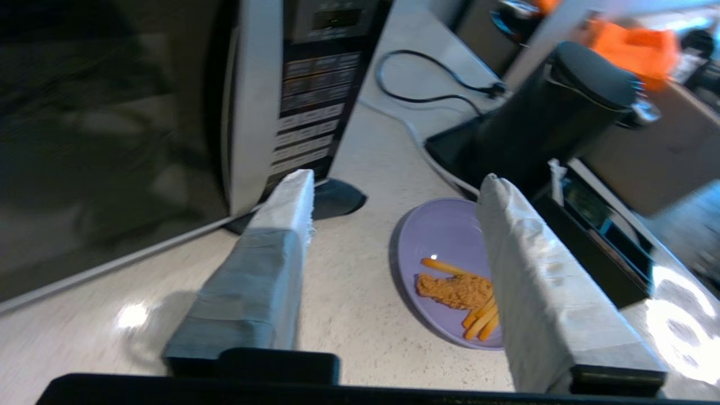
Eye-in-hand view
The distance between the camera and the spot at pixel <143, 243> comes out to 32.3 centimeters.
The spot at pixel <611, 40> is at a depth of 131.3 centimeters.
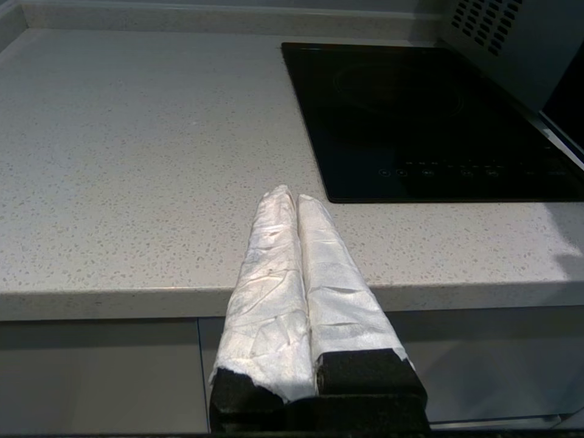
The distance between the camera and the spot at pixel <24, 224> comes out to 33.2 centimeters.
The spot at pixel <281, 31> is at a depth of 73.6 centimeters.
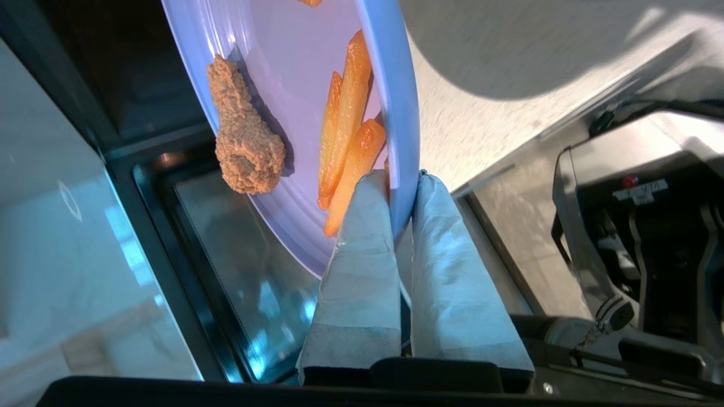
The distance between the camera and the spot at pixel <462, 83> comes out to 28.6 centimeters.
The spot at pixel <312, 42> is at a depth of 16.3 centimeters.
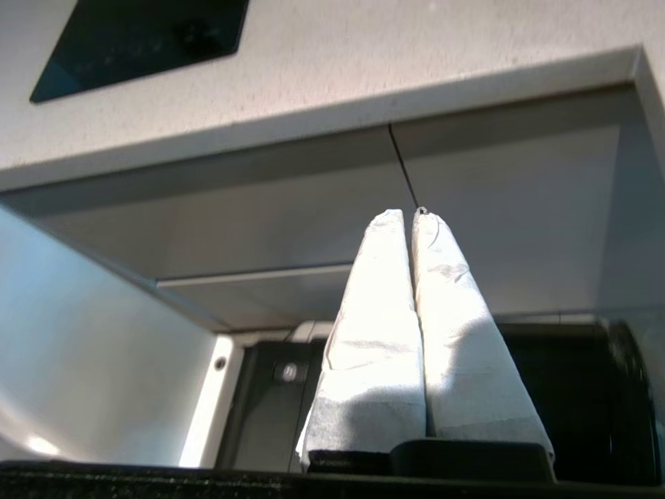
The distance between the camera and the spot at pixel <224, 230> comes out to 69.1 centimeters.
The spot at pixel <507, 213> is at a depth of 57.0 centimeters.
